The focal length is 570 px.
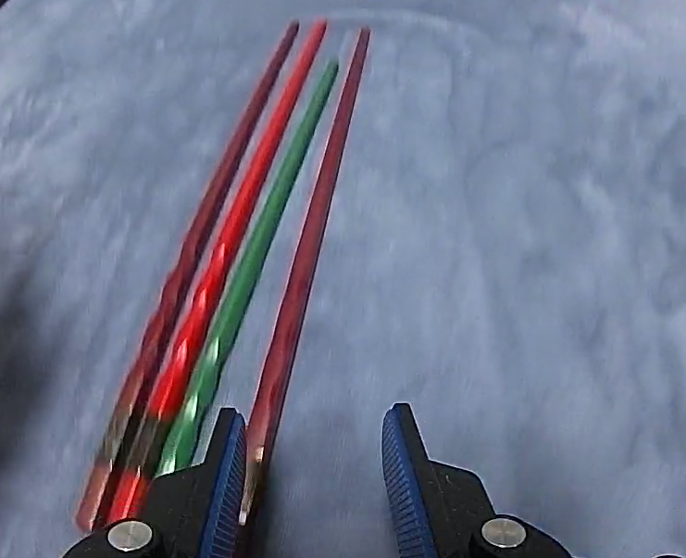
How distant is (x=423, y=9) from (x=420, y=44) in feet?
0.108

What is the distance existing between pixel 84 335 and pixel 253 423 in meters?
0.072

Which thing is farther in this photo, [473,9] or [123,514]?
[473,9]

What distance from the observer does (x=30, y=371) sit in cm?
17.8

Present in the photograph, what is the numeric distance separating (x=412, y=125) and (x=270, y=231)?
0.071m

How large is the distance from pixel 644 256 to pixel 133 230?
18.3 cm

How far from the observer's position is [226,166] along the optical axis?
0.701 ft

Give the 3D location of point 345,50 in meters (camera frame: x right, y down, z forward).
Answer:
(0.002, -0.106, 0.252)

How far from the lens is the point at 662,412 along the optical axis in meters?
0.143

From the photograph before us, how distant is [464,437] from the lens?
5.90 inches

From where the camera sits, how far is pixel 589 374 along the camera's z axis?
15.4cm

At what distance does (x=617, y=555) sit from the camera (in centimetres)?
12.4

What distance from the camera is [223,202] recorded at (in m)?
0.207

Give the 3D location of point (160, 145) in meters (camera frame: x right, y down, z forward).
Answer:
(-0.077, -0.057, 0.232)

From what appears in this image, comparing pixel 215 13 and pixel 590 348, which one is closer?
pixel 590 348

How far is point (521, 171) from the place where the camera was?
0.198 metres

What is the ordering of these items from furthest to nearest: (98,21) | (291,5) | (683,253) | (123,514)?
(98,21)
(291,5)
(683,253)
(123,514)

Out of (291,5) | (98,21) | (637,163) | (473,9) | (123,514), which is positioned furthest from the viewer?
(98,21)

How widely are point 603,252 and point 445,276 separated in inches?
2.13

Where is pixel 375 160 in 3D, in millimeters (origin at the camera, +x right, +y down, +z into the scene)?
(12, -44, 210)

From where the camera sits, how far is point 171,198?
213 millimetres

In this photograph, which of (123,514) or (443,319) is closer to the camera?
(123,514)

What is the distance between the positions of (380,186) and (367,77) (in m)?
0.065
